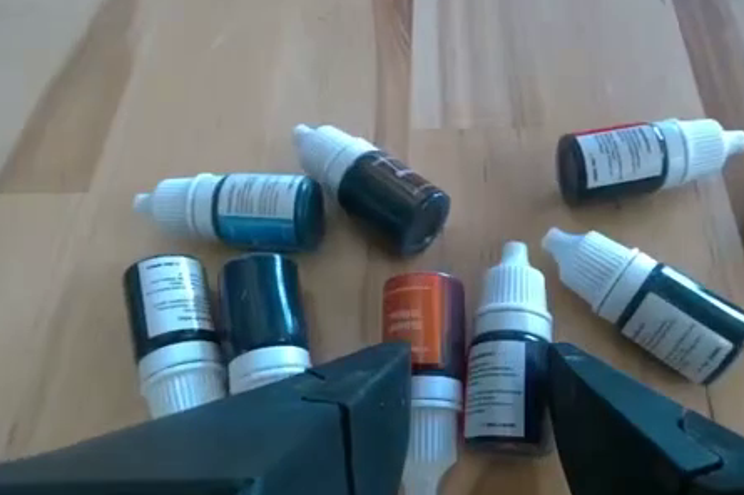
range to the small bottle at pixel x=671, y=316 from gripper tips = 4.2 cm.
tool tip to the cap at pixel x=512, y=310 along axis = 1.3 cm.
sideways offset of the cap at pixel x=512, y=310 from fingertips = 0.7 cm to the right.
